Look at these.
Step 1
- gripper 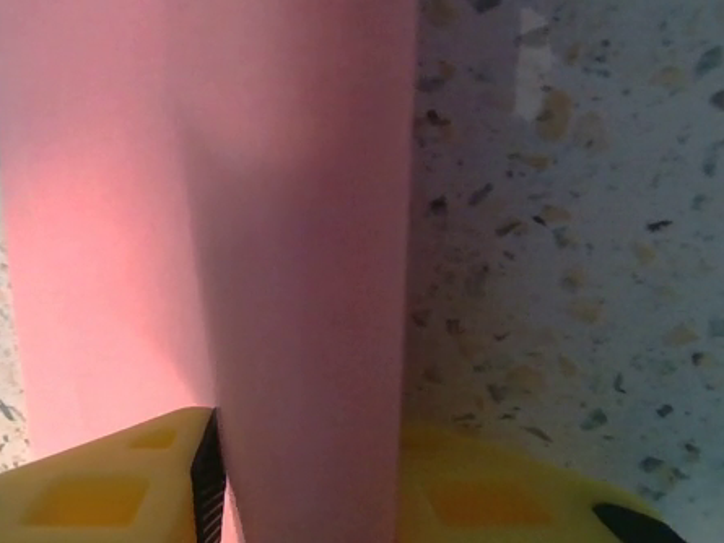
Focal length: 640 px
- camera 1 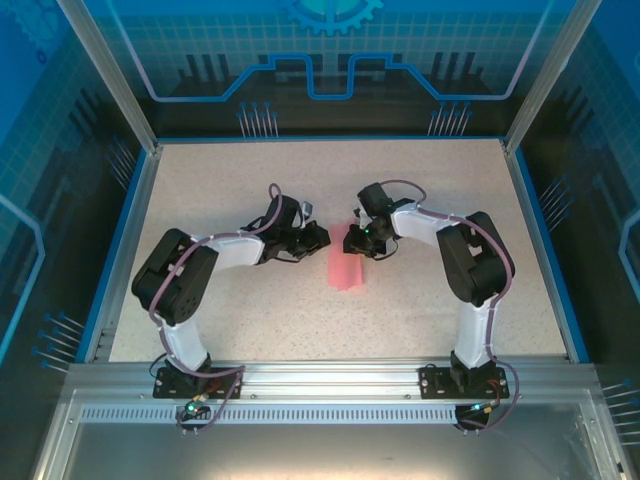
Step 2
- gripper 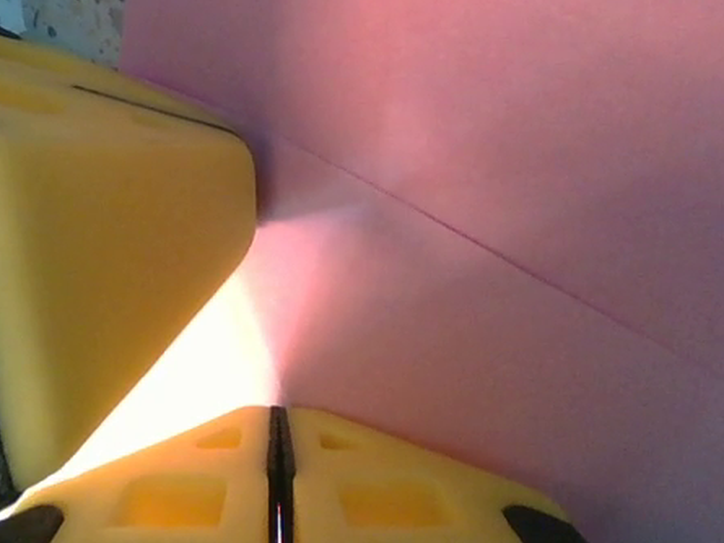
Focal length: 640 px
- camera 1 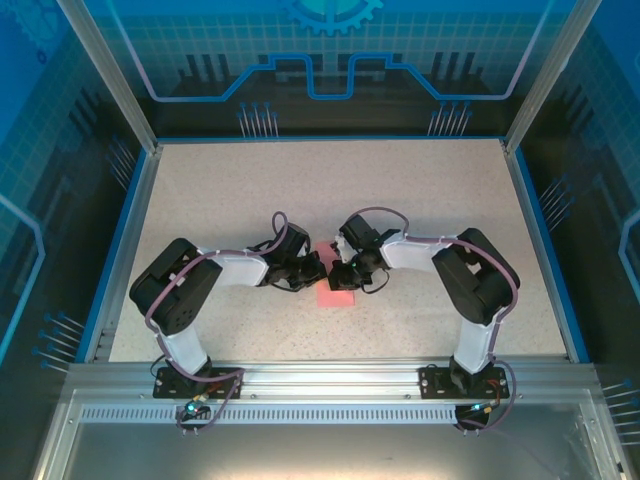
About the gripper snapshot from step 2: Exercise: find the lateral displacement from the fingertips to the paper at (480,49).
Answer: Right 1.9 centimetres
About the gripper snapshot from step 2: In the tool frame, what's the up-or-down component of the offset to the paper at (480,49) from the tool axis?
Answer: Up 5.8 centimetres
